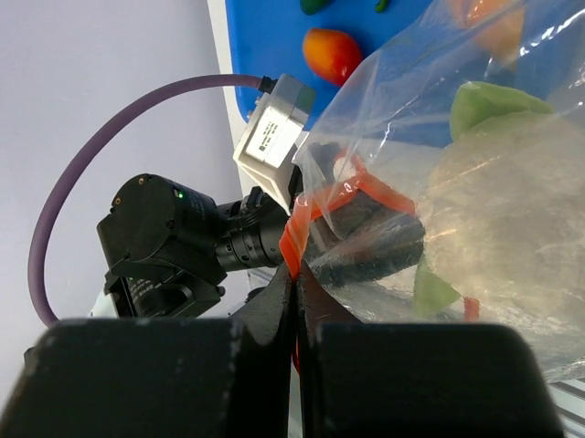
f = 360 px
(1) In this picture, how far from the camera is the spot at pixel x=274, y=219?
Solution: About 28 cm from the camera.
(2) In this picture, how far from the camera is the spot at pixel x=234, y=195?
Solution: About 91 cm from the camera.
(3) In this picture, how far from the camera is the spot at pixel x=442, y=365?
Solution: About 3 cm from the camera.
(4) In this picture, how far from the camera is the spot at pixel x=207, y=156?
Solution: About 87 cm from the camera.
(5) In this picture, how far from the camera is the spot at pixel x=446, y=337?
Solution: About 3 cm from the camera.
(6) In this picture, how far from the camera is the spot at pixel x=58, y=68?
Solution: About 69 cm from the camera.
